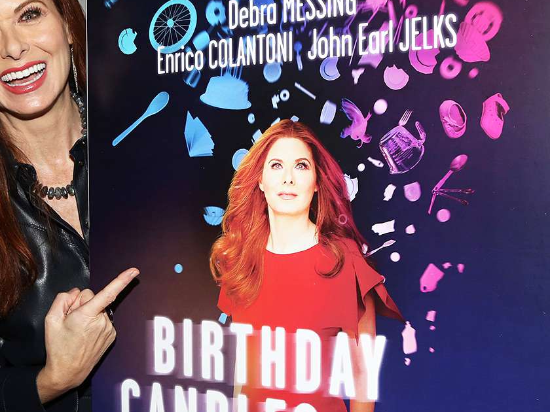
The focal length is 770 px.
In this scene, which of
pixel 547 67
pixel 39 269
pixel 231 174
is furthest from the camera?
pixel 39 269

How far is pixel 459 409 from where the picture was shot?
924 mm

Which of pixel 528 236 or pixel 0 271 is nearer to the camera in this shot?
pixel 528 236

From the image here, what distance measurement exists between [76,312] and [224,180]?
0.31 m

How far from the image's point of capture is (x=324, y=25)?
0.99 m

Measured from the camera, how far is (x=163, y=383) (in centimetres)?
110

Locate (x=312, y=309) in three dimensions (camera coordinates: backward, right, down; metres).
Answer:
(-0.99, 0.05, 0.13)

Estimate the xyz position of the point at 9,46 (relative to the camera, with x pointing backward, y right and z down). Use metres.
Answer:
(-1.20, -0.42, -0.25)

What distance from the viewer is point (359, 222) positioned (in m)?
0.96

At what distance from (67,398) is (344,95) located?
2.20 feet

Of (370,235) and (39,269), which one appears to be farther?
(39,269)

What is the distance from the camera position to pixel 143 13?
3.66ft

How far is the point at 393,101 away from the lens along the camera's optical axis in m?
0.95

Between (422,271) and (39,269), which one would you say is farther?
(39,269)

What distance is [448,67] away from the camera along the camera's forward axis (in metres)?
0.92

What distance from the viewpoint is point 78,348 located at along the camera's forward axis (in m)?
1.14

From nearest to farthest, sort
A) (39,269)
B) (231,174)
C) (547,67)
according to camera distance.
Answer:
1. (547,67)
2. (231,174)
3. (39,269)

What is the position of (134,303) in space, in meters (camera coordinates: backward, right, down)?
(-1.12, -0.21, 0.14)

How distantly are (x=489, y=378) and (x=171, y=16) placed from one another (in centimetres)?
64

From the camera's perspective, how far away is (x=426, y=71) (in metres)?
0.93

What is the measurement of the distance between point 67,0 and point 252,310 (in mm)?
642

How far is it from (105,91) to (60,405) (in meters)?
0.51

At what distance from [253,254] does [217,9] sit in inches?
13.3
